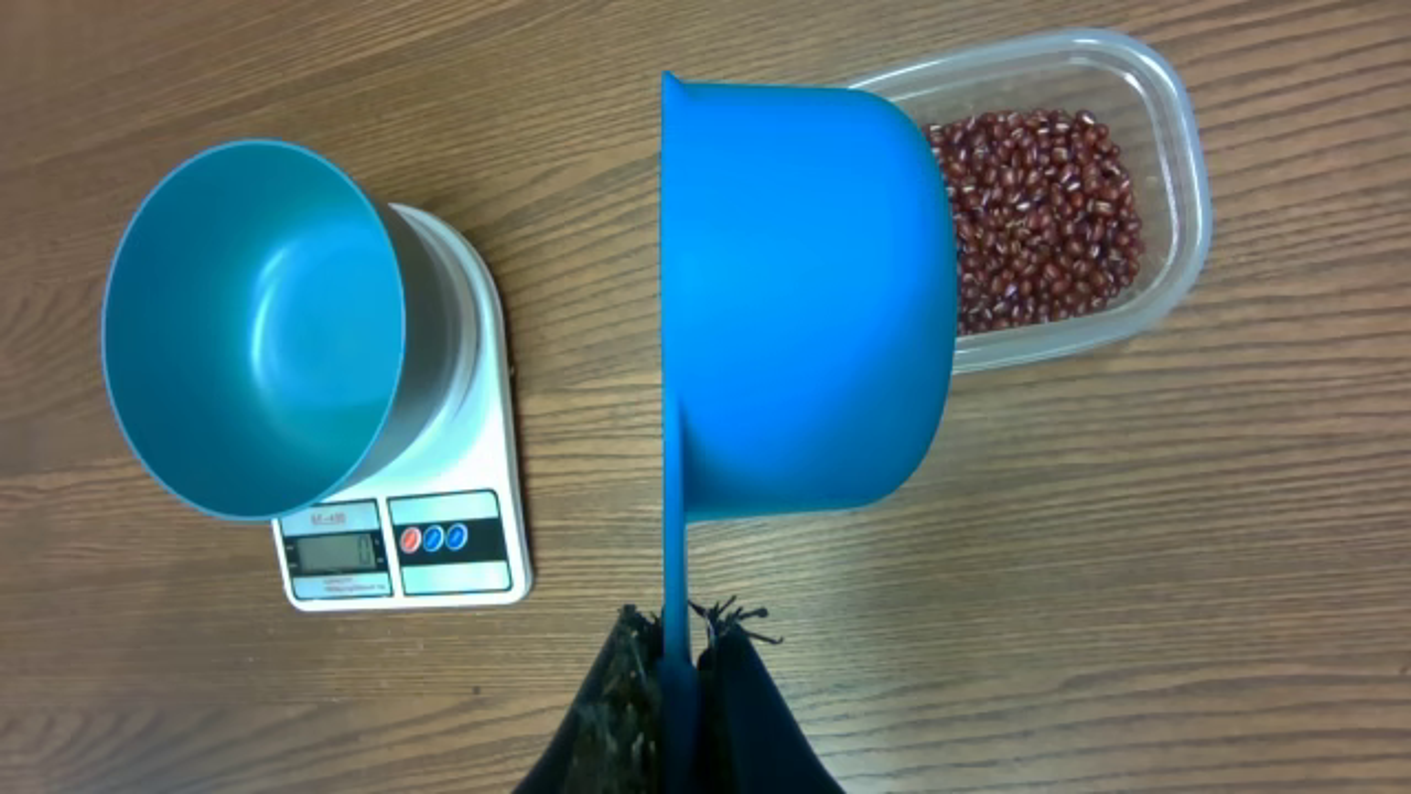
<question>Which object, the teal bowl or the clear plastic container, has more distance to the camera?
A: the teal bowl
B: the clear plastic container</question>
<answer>A</answer>
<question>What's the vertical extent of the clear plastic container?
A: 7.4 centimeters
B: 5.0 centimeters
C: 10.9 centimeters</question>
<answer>A</answer>
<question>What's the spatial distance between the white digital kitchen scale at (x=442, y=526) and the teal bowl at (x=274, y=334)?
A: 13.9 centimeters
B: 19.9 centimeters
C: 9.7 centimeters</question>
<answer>A</answer>
